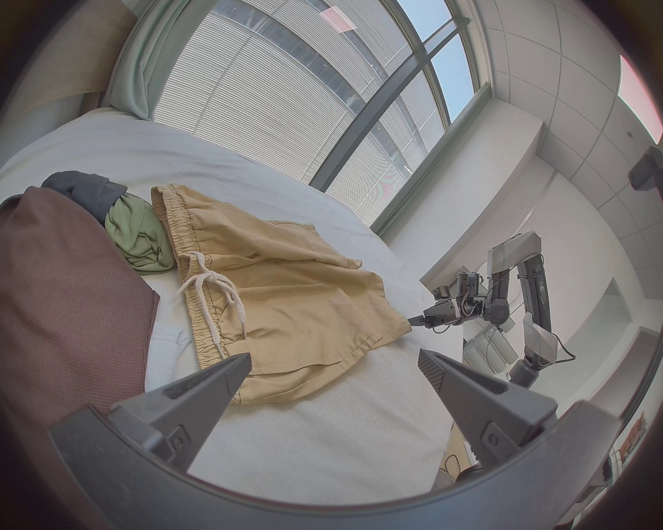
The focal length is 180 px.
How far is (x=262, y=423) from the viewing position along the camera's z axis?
134 millimetres

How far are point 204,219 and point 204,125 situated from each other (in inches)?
43.68

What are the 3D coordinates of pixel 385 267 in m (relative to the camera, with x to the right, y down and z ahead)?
(0.254, 0.009, 0.820)

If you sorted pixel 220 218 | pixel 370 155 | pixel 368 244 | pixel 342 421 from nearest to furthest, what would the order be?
1. pixel 342 421
2. pixel 220 218
3. pixel 368 244
4. pixel 370 155

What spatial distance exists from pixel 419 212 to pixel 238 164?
192.4 cm

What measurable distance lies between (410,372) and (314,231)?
496 mm

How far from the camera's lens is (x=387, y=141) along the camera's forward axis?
1421 mm

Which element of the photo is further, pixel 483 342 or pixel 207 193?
pixel 483 342

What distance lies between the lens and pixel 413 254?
6.529 ft

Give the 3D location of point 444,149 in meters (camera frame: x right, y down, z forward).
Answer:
(1.307, -1.348, 1.612)

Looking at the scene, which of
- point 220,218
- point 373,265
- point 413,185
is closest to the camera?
point 220,218

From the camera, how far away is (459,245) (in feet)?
6.331

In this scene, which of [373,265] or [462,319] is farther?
[373,265]

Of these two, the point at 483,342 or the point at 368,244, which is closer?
the point at 368,244

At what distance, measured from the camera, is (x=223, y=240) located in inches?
8.55

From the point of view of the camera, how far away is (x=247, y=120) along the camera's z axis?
85.8 centimetres

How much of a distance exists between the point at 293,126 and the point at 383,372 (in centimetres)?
142.5

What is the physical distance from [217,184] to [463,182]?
227.0 centimetres

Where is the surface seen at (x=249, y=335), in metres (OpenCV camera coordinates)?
(-0.097, 0.082, 0.193)

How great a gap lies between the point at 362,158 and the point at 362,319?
155.0cm

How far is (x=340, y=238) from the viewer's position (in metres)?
0.733

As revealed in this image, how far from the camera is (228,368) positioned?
0.069 meters

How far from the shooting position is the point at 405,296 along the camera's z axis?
0.697 m
